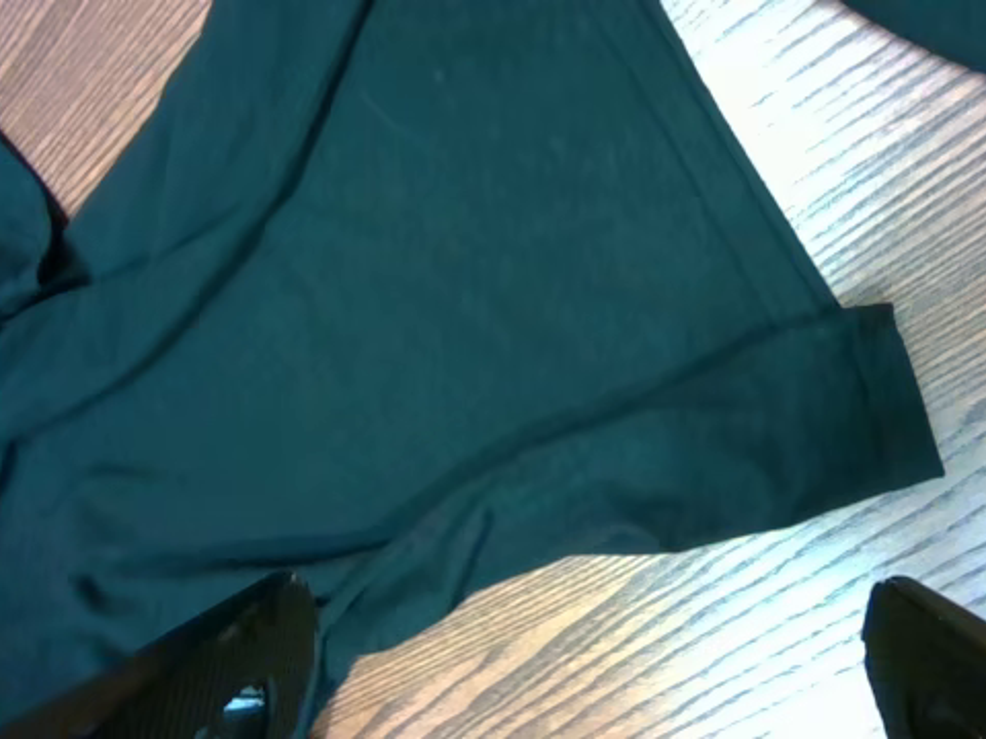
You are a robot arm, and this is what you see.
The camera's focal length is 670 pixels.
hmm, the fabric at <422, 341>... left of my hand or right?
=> Left
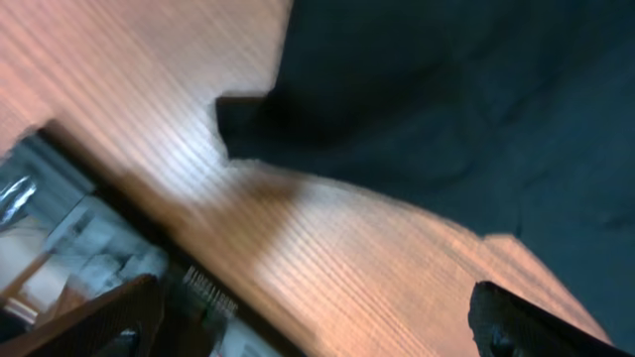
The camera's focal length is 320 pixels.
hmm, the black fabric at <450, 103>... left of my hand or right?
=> Right
